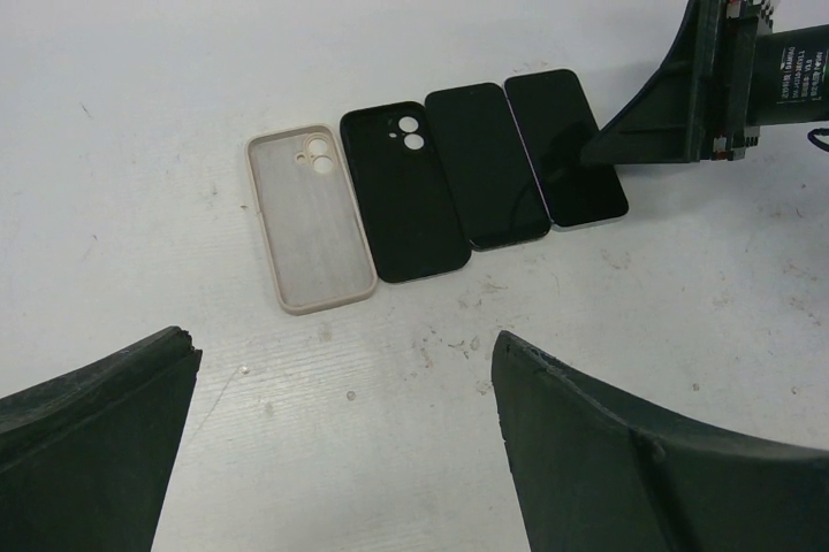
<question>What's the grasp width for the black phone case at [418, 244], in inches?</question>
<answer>2.9 inches</answer>
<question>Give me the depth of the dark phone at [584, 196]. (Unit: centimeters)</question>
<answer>40.8 centimeters</answer>
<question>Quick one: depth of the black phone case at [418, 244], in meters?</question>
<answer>0.387 meters</answer>
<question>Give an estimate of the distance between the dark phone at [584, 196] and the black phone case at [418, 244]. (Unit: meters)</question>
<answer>0.147 meters</answer>
